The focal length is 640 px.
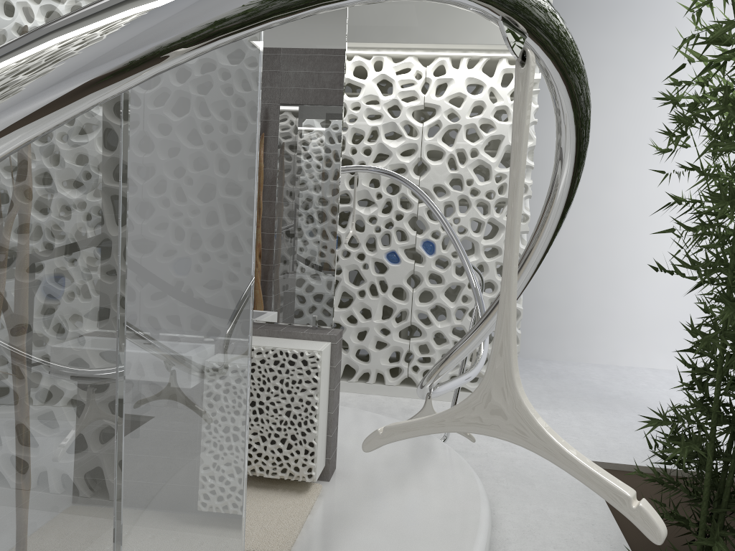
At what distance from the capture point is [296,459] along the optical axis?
3371 millimetres

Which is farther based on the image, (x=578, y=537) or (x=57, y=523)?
(x=578, y=537)

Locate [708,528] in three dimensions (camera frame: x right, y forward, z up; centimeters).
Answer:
(158, 296, -117)

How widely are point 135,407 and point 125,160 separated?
1.64 ft

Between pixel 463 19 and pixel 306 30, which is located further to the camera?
pixel 463 19

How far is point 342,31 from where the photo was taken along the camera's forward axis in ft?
11.5

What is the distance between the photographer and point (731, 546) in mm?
3533

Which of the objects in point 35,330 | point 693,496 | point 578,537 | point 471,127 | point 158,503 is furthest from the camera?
point 471,127

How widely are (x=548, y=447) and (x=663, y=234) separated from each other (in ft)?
25.1

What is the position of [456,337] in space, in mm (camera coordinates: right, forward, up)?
(822, 5856, -571)

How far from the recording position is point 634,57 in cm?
753

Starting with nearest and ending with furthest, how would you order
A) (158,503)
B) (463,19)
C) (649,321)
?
1. (158,503)
2. (463,19)
3. (649,321)

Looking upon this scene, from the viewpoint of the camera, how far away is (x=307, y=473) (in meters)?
3.36

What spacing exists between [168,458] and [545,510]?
289 centimetres

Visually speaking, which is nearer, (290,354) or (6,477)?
(6,477)

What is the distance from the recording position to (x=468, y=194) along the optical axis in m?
5.70

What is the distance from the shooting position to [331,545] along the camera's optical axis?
2.93 metres

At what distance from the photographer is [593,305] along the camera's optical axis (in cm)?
783

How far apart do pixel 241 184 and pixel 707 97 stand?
299 centimetres

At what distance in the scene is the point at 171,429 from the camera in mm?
1484

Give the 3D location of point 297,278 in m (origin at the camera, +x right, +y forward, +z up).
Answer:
(-0.40, 3.68, -0.02)

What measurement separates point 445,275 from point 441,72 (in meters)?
2.05

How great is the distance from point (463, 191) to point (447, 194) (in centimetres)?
15
